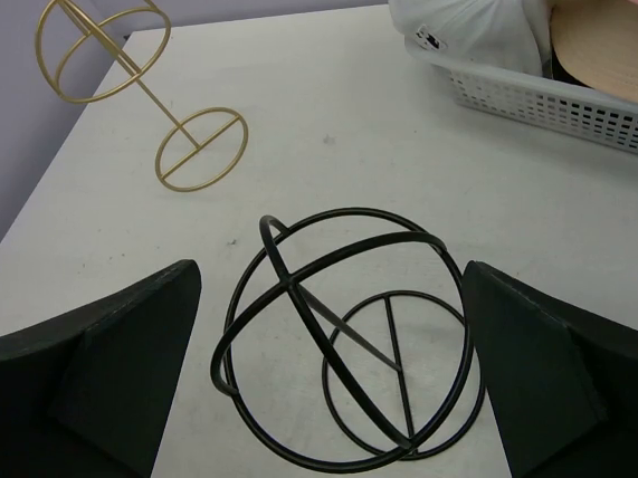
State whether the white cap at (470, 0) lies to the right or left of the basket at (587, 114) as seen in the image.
left

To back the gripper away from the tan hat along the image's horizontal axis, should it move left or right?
left

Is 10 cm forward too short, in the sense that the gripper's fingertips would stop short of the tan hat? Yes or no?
yes

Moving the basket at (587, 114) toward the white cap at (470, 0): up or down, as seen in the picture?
up

